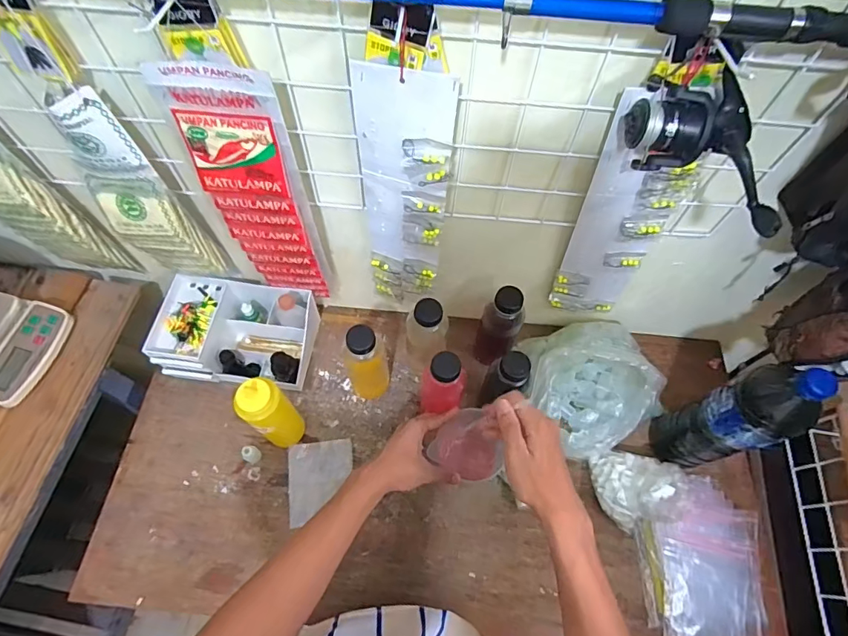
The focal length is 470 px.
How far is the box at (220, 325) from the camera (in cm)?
76.9
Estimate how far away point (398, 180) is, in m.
0.551
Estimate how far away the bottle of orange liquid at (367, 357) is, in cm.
70.7
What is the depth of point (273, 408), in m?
0.647
